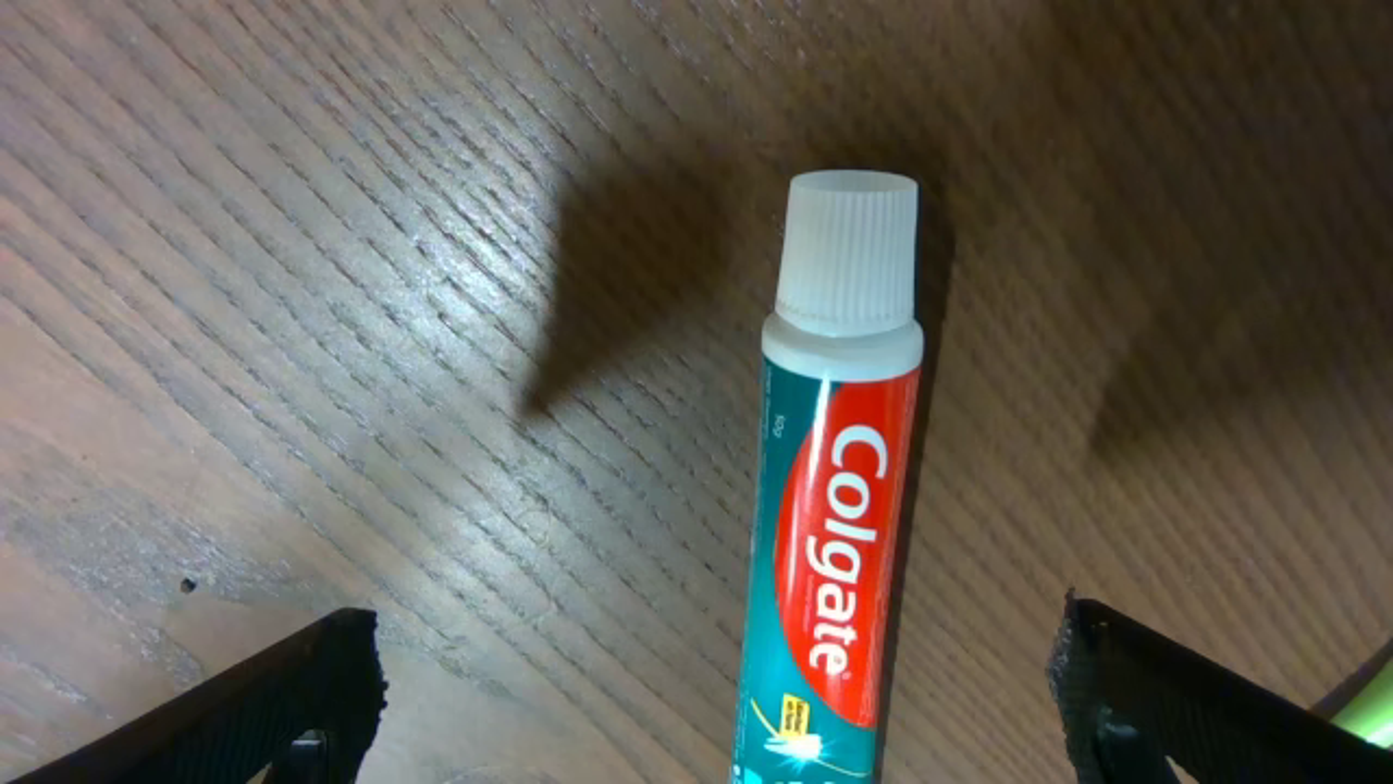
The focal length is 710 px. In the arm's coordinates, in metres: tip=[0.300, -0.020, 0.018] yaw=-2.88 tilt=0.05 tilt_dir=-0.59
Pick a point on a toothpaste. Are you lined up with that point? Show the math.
Toothpaste: at (843, 336)
Spot straight below the gripper: (702, 512)
Gap right in the image ≈ 0.018 m
Gap up in the image ≈ 0.040 m
Image right, in the arm's axes = (cos(yaw), sin(yaw)) = (cos(-2.88), sin(-2.88)) = (-0.966, -0.259)
Image up, in the arm's axes = (-sin(yaw), cos(yaw)) = (0.259, -0.966)
Move = gap right · image right + gap up · image up = 0.018 · (-0.966, -0.259) + 0.040 · (0.259, -0.966) = (-0.007, -0.043) m
New position = tip + move = (0.300, -0.020) + (-0.007, -0.043) = (0.293, -0.063) m
Distance to move = √((-0.007)² + (-0.043)²) = 0.044 m
Lined up (within 0.02 m)? 0.044 ≥ 0.02, so no
